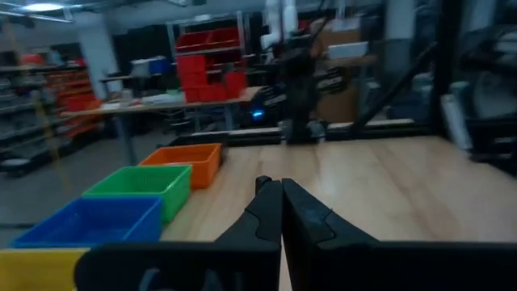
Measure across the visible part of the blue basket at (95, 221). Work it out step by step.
Real size ≈ 17.6 cm
Opposite edges: (39, 223), (160, 220)
Size in pixels = √((160 - 39)² + (223 - 220)²) = 121 px
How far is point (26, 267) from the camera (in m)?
0.320
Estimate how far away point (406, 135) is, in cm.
74.3
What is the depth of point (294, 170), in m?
0.611
